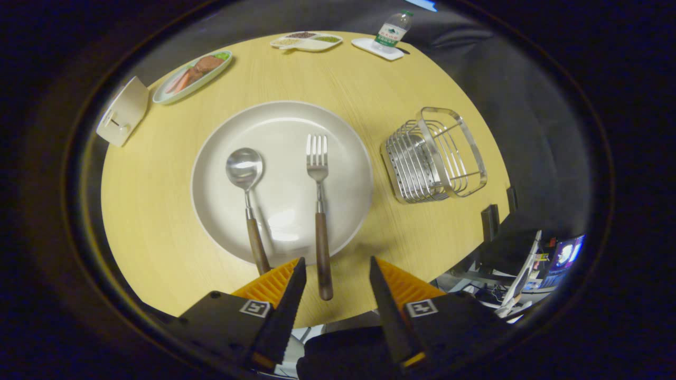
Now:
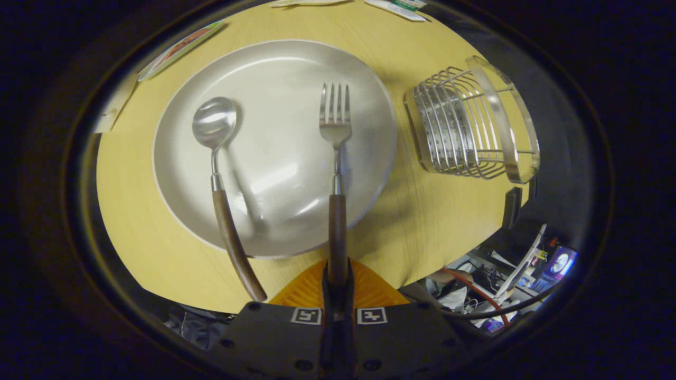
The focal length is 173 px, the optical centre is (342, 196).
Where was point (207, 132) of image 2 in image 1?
[239, 176]
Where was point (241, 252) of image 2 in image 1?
[266, 264]
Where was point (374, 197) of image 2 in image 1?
[361, 222]
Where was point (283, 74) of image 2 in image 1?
[293, 133]
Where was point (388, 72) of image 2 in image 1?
[367, 124]
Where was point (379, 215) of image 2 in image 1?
[369, 239]
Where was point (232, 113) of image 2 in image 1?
[259, 163]
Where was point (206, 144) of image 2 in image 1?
[238, 185]
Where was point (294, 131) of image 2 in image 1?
[303, 179]
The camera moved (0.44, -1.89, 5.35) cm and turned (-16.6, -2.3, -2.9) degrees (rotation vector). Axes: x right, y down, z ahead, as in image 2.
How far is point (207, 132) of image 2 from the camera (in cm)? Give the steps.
In image 1: (239, 176)
Lens distortion: too large to triangulate
Estimated depth: about 10.4 cm
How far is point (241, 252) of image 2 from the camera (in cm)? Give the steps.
In image 1: (266, 264)
Lens distortion: too large to triangulate
Estimated depth: about 10.1 cm
